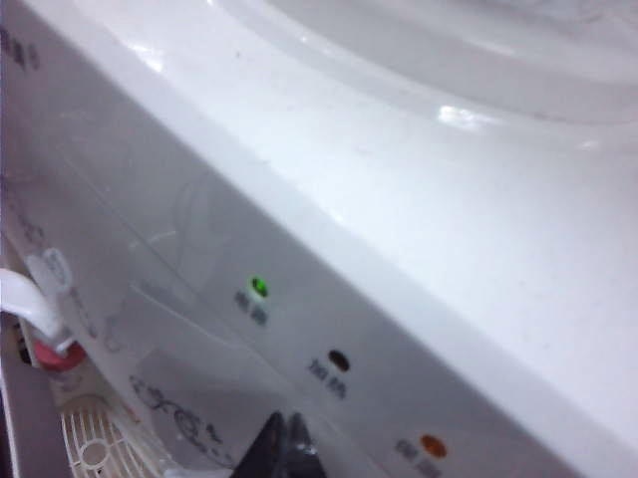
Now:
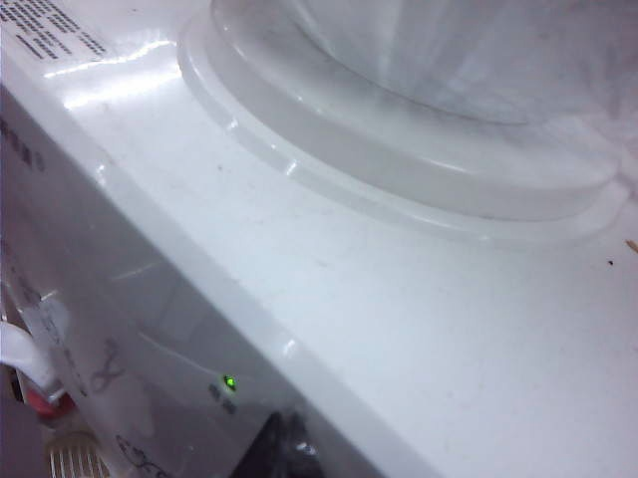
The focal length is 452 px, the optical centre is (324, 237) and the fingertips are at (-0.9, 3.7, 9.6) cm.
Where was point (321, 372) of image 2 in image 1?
[369, 256]
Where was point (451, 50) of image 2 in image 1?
out of view
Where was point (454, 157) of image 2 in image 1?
[504, 42]
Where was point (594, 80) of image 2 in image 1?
out of view
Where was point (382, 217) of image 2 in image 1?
[424, 112]
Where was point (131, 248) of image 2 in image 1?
[140, 138]
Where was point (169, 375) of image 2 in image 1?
[189, 293]
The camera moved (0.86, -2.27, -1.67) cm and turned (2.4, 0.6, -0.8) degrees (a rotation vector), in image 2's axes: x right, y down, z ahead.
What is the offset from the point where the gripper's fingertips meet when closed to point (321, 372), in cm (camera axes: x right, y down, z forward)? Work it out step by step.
Same point in image 1: (369, 256)
Lens distortion: small
With the camera's turn undone = (369, 256) rotated by (-2.4, -0.6, 0.8) degrees = (364, 276)
Disparity in y = 276 - 372 = -96 px
Pixels from centre = 276 - 237 = 39 px
Depth = (focal length · move down - pixels from centre · move ahead) / disparity = (452 · (-2.27) - 39 · (-1.67)) / (-96) = (-1026.04 - (-65.13)) / (-96) = -960.91 / (-96) = 10.0 cm
Right of the camera = (x - centre x) · depth / focal length = (321 - 324) · 10.0 / 452 = -0.1 cm
Down from the camera = (y - centre y) · depth / focal length = (372 - 237) · 10.0 / 452 = 3.0 cm
Offset = (right, down, depth) - fingertips = (-0.1, 3.0, 10.0) - (-0.9, 3.7, 9.6) = (0.8, -0.7, 0.4) cm
Between the fingers? maybe
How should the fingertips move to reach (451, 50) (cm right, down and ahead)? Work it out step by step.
Same point in image 1: out of view, so can't triangulate
Depth ≈ 12.5 cm
Right of the camera = (x - centre x) · depth / focal length = (451 - 324) · 12.5 / 452 = 3.5 cm
Down from the camera = (y - centre y) · depth / focal length = (50 - 237) · 12.5 / 452 = -5.2 cm
Offset = (right, down, depth) - fingertips = (3.5, -5.2, 12.5) - (-0.9, 3.7, 9.6) = (4.4, -8.9, 2.9) cm
Between the fingers? no
